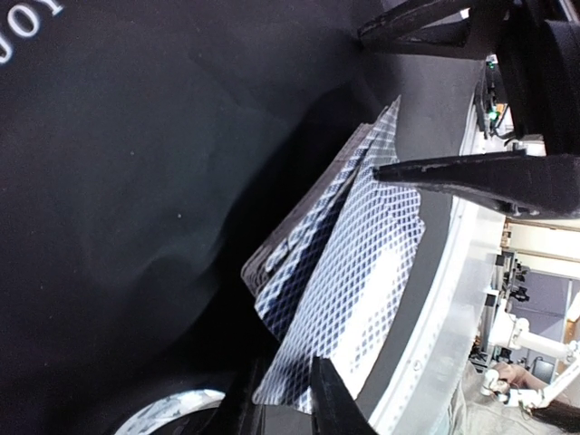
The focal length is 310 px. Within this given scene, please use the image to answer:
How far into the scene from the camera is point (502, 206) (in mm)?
116

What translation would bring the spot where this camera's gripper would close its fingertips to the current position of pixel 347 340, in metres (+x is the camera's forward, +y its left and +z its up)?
(0.007, -0.021, 0.008)

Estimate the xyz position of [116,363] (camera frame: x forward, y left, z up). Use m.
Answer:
(0.064, 0.044, -0.038)

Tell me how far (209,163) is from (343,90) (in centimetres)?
6.9

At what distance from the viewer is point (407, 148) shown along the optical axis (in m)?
0.165

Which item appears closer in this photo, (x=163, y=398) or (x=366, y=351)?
(x=163, y=398)

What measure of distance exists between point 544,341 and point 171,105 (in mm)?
1052

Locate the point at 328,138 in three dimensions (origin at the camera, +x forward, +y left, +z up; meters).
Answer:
(0.114, -0.016, 0.029)

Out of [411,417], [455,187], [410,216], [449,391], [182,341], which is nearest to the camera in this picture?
[182,341]

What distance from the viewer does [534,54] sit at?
86 millimetres

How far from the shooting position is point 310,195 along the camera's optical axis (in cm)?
10.0

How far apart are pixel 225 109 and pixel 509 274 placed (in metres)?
3.581

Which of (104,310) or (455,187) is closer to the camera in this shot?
(104,310)

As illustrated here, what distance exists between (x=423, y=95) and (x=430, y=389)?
0.332 metres

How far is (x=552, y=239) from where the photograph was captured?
3.112 metres

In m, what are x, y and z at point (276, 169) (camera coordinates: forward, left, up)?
(0.097, 0.003, 0.014)

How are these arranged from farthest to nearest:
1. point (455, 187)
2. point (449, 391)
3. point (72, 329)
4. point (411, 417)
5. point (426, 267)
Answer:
point (449, 391), point (411, 417), point (426, 267), point (455, 187), point (72, 329)

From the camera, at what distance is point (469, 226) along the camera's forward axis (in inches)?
12.46

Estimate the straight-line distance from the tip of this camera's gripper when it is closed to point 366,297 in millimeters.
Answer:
38

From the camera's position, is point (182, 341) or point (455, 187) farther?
point (455, 187)

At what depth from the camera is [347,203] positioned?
0.103 meters

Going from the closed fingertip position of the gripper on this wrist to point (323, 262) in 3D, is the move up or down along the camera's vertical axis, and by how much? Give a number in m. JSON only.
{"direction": "up", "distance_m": 0.037}

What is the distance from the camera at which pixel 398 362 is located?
20.2 cm

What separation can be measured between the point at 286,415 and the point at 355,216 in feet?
0.297

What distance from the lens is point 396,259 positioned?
0.120 m

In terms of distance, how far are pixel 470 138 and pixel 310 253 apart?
0.294 m

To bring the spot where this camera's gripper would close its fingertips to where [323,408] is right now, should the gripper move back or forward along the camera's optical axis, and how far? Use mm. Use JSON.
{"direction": "back", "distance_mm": 31}
